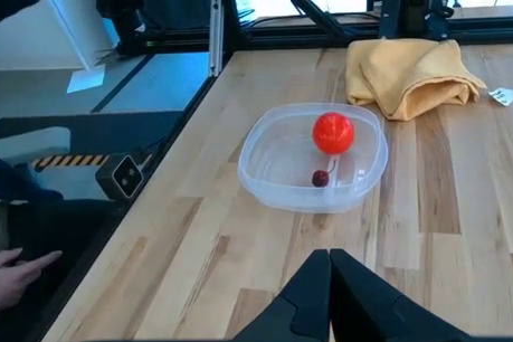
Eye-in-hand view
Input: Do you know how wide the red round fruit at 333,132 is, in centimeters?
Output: around 5.1 cm
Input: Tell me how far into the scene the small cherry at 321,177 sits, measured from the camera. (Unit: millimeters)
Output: around 451 mm
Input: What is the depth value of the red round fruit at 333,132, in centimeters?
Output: around 45.9 cm
